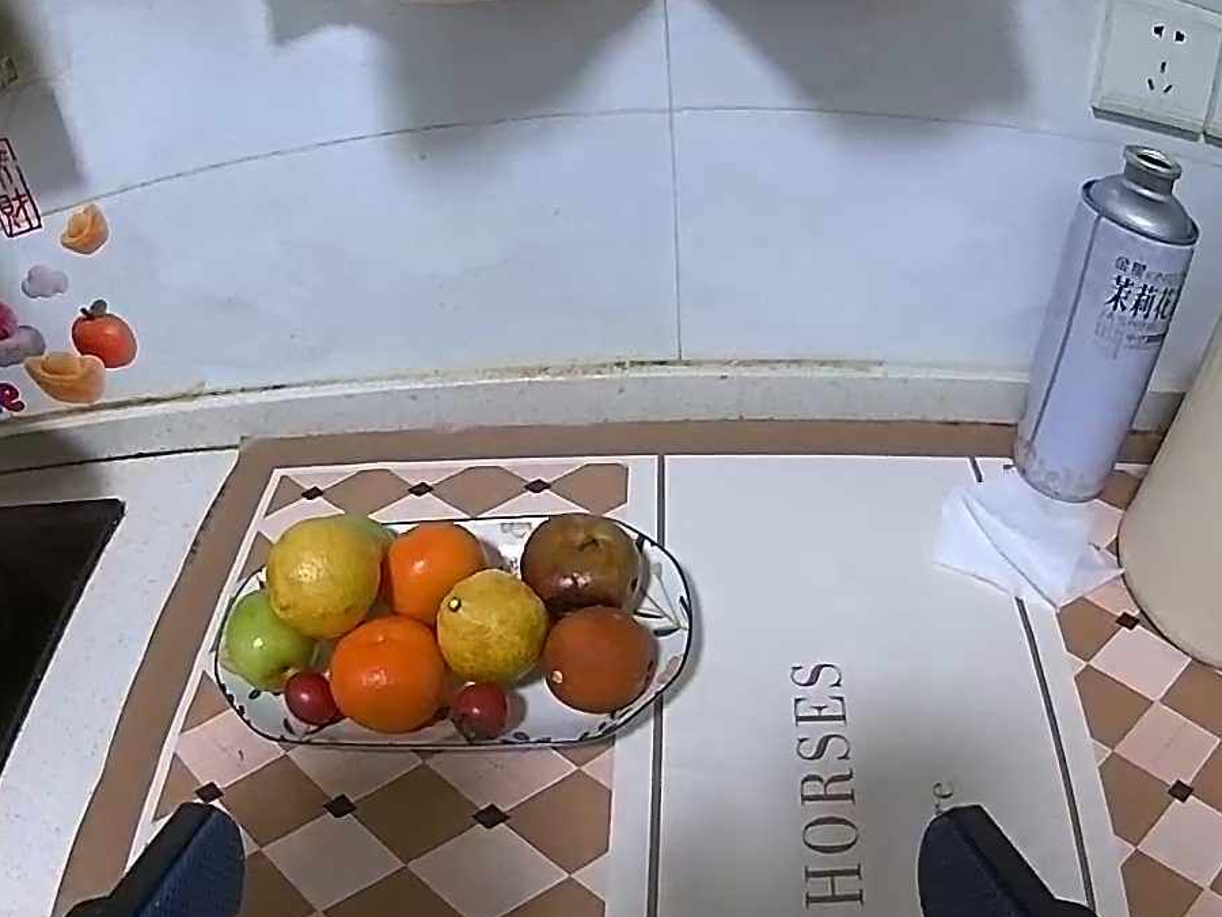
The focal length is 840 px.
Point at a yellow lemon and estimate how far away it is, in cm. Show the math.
Location: (323, 579)
Edges: (309, 636), (336, 516)
Span in pixels = √((336 − 309)² + (636 − 516)²) = 123 px
Real span ≈ 6.4 cm
Depth = focal length × real span ÷ span in pixels = 840 × 6.4 ÷ 123 = 43.7 cm
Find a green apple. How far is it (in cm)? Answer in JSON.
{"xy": [266, 640], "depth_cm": 43.5}
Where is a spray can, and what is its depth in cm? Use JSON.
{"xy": [1108, 332], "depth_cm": 41.5}
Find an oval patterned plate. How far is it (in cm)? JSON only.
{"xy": [680, 651], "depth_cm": 43.7}
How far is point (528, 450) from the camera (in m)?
0.593
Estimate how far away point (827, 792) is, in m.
0.403
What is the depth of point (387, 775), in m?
0.434
